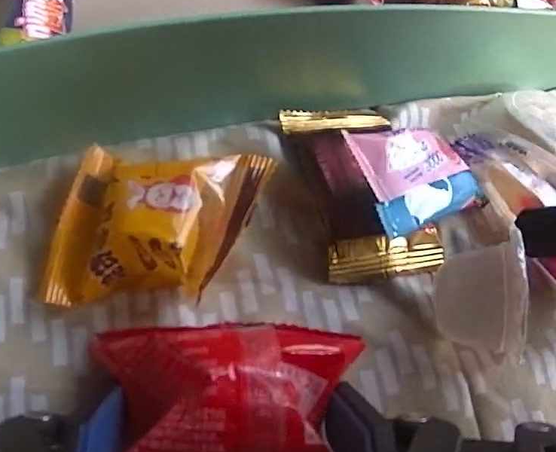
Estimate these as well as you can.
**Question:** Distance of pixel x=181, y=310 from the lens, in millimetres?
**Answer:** Pixel x=181, y=310 sits about 181 millimetres away.

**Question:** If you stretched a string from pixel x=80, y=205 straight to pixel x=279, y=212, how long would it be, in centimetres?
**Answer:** Roughly 7.2 centimetres.

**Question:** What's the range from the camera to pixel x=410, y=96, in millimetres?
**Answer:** Its depth is about 245 millimetres.

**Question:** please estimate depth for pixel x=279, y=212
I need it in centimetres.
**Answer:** It's roughly 20.8 centimetres from the lens.

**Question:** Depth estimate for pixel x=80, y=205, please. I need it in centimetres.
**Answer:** It's about 18.1 centimetres away.

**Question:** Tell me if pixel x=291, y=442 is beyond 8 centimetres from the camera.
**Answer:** yes

